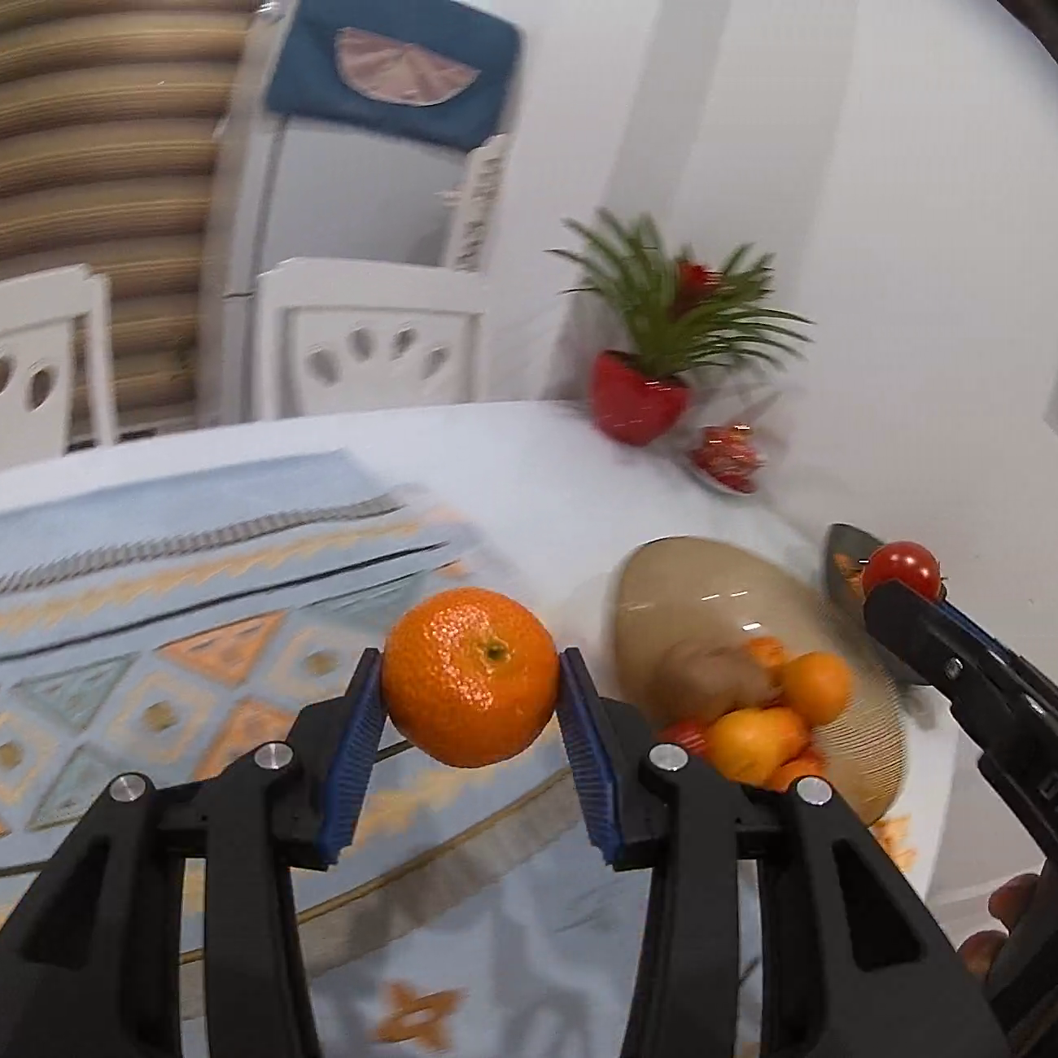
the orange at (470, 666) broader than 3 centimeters yes
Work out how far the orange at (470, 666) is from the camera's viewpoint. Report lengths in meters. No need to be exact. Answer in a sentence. From where the picture was taken, the orange at (470, 666) is about 0.10 meters away.
